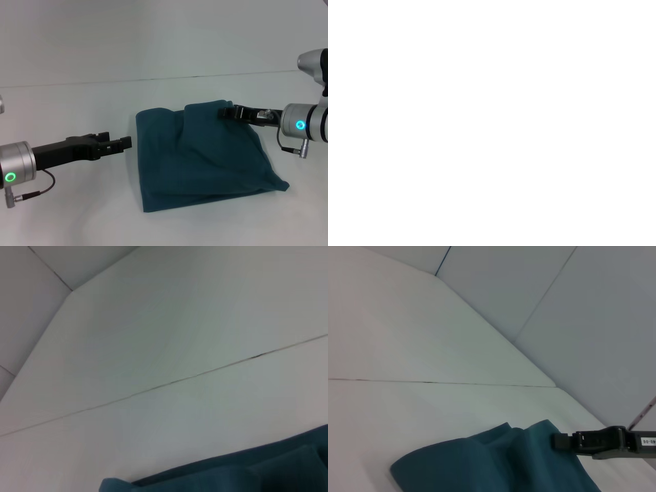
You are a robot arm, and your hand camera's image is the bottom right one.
<question>Give me the depth of the spot at pixel (x=628, y=346). I need it in centimeters.</question>
<answer>The spot at pixel (x=628, y=346) is at a depth of 80.1 cm.</answer>
<question>Give me the depth of the spot at pixel (x=487, y=361). I need it in centimeters.</question>
<answer>The spot at pixel (x=487, y=361) is at a depth of 72.4 cm.</answer>
<question>Give me the depth of the spot at pixel (x=492, y=344). I need it in centimeters.</question>
<answer>The spot at pixel (x=492, y=344) is at a depth of 85.5 cm.</answer>
<question>Give me the depth of the spot at pixel (x=537, y=490). I need it in centimeters.</question>
<answer>The spot at pixel (x=537, y=490) is at a depth of 34.9 cm.</answer>
<question>Give me the depth of the spot at pixel (x=610, y=304). I need it in centimeters.</question>
<answer>The spot at pixel (x=610, y=304) is at a depth of 82.6 cm.</answer>
<question>Give me the depth of the spot at pixel (x=587, y=309). I need it in centimeters.</question>
<answer>The spot at pixel (x=587, y=309) is at a depth of 85.6 cm.</answer>
<question>Looking at this photo, what's the depth of the spot at pixel (x=440, y=451) in centimeters?</question>
<answer>The z-distance from the camera to the spot at pixel (x=440, y=451) is 32.3 cm.</answer>
<question>Please compute the straight-line distance between the spot at pixel (x=587, y=309) and the spot at pixel (x=492, y=344). I need it in centimeters.</question>
<answer>Measured point to point, the spot at pixel (x=587, y=309) and the spot at pixel (x=492, y=344) are 25.5 cm apart.</answer>
